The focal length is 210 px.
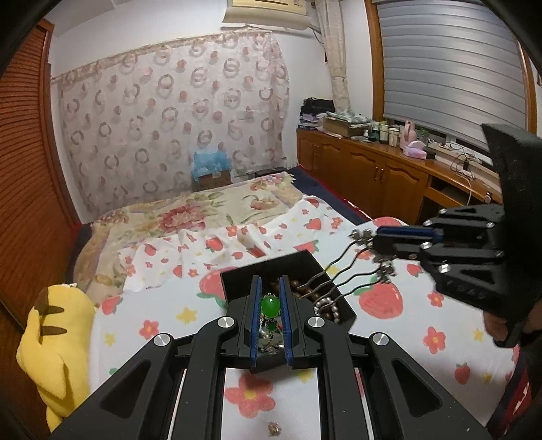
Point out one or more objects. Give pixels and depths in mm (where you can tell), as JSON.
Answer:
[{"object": "yellow plush toy", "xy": [57, 338]}, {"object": "black jewelry box", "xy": [234, 281], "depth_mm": 274}, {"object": "green-bead pendant", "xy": [270, 304], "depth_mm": 111}, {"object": "small loose trinket", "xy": [272, 428]}]

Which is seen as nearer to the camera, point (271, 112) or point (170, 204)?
point (170, 204)

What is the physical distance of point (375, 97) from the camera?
57.90 inches

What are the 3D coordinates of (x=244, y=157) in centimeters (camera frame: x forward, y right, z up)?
(203.7, -26.6, 74.5)

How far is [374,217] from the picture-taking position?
1.523 m

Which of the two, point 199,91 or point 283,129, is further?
point 283,129

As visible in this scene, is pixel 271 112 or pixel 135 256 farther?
pixel 271 112

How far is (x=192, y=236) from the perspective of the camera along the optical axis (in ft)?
2.862

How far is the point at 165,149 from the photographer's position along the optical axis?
65.48 inches

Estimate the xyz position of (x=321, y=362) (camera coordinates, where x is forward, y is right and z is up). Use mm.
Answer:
(66, 19, -50)

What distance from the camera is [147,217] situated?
3.540 feet

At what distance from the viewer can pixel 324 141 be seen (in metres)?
1.808

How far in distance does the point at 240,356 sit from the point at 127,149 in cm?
207.3

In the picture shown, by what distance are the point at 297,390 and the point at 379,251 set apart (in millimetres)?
175

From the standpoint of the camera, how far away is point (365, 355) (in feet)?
0.208

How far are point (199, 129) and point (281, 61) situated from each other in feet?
3.648

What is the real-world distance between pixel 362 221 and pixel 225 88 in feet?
5.557

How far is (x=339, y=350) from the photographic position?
6.2cm
